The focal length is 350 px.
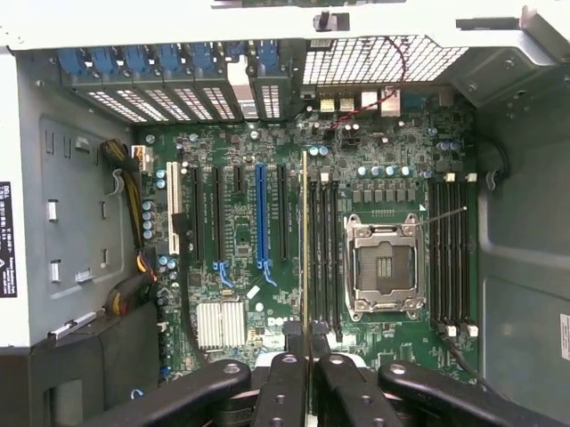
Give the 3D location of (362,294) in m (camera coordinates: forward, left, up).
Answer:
(0.334, -0.074, -0.073)

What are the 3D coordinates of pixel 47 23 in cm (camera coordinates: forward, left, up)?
(18.4, 12.5, 10.3)

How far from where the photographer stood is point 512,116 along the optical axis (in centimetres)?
28.1

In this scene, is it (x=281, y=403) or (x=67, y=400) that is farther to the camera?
(x=67, y=400)

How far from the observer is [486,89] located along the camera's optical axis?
0.259 metres

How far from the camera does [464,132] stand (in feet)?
1.104

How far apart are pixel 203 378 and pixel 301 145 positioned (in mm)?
270

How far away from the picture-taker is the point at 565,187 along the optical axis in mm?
236

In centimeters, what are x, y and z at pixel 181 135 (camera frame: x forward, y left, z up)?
(33.7, 9.9, 7.9)

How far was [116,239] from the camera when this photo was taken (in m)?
0.301

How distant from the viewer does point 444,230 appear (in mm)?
335

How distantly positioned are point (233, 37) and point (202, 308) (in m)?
0.238

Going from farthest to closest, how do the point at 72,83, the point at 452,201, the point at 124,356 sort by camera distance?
1. the point at 452,201
2. the point at 124,356
3. the point at 72,83

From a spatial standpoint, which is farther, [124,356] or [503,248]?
[503,248]

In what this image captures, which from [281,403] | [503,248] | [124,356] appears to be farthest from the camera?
[503,248]

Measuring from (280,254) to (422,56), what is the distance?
0.198 m

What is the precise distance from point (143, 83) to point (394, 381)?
8.91 inches

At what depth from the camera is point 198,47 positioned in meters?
0.211

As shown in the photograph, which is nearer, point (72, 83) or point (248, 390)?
point (248, 390)

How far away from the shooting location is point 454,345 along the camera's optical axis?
0.313 meters

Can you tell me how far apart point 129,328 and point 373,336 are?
0.721ft

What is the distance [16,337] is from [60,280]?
0.129 ft

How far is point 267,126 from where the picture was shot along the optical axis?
0.337 metres
